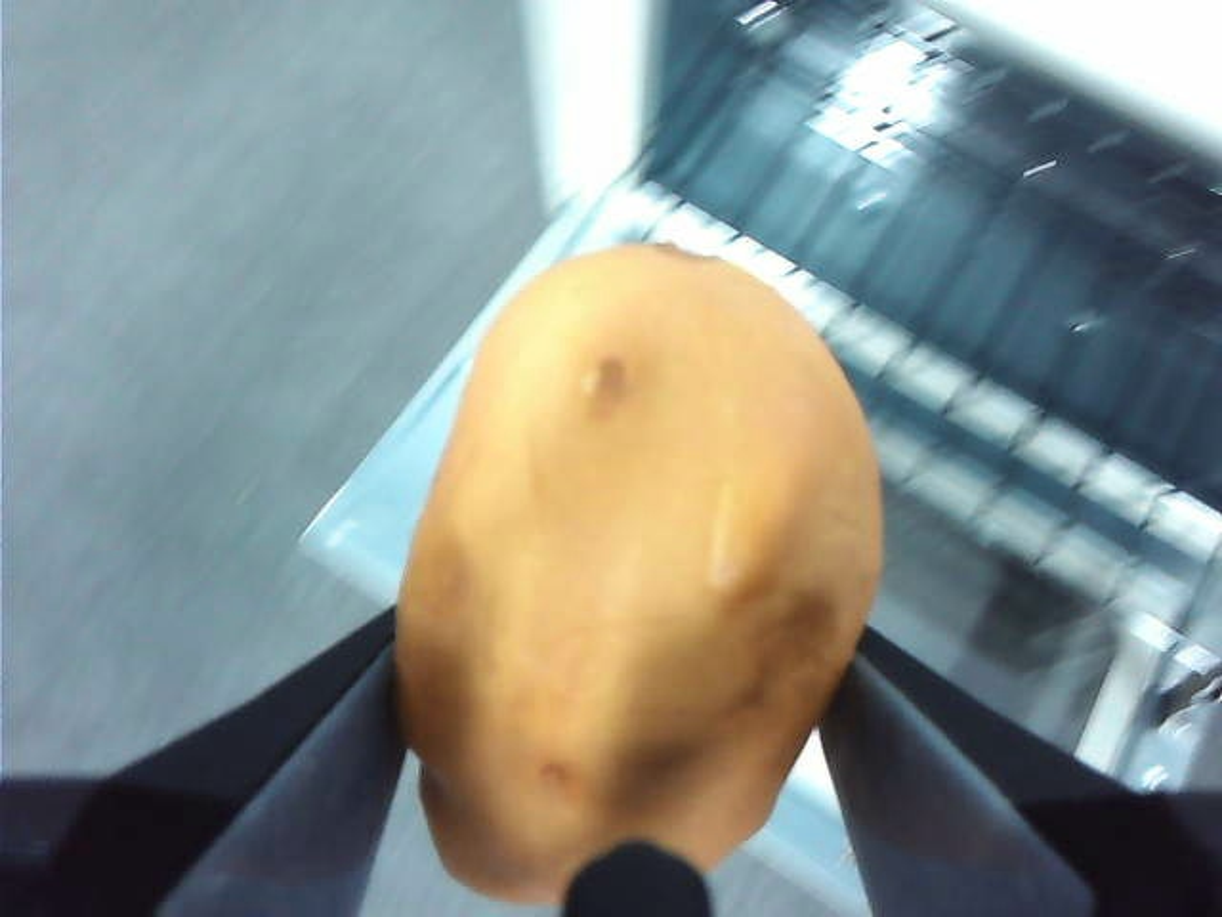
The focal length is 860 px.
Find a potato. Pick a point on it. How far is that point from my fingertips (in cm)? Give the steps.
Where the fingertips would meet: at (625, 621), depth ≈ 13.4 cm
Potato: at (638, 591), depth ≈ 8.5 cm
Forward = object depth − fingertip depth = 8.5 − 13.4 = -4.9 cm
Right of the fingertips ≈ 0.1 cm
Down from the fingertips ≈ -1.2 cm
Distance = √(forward² + right² + down²) = √((-4.9)² + 0.1² + (-1.2)²) = 5.0 cm
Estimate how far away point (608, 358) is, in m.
0.089
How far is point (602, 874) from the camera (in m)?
0.064
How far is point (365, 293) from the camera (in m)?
0.367
